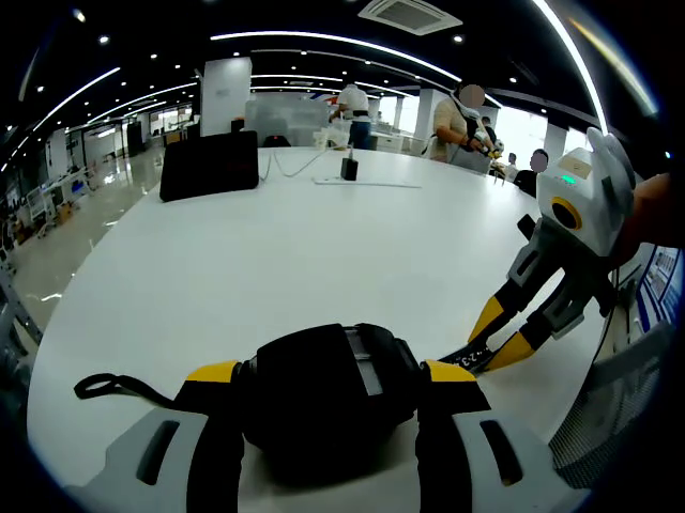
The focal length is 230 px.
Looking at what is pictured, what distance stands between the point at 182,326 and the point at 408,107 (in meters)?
6.83

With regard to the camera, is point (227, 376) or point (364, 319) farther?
point (364, 319)

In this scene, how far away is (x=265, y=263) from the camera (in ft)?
0.83

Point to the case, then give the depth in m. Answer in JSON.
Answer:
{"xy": [326, 401], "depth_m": 0.068}

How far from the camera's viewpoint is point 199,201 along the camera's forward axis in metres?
0.39

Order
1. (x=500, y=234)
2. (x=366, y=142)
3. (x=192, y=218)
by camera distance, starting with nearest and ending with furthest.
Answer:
(x=192, y=218) < (x=500, y=234) < (x=366, y=142)

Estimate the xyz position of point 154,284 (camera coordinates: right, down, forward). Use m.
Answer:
(-0.210, 0.028, 0.196)

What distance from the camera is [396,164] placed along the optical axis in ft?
2.86

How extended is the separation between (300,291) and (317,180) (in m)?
0.38

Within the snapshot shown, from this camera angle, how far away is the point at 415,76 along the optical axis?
3.95 m

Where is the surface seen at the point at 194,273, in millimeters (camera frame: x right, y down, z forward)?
(-166, 15, 223)

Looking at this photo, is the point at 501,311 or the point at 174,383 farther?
the point at 501,311

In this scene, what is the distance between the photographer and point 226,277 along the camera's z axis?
0.740 feet

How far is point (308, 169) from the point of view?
2.041ft

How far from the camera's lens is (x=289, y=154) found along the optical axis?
81.8cm

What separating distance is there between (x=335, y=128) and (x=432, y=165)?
55.2 cm

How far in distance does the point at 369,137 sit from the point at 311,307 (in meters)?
3.06

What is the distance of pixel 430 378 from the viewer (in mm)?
82
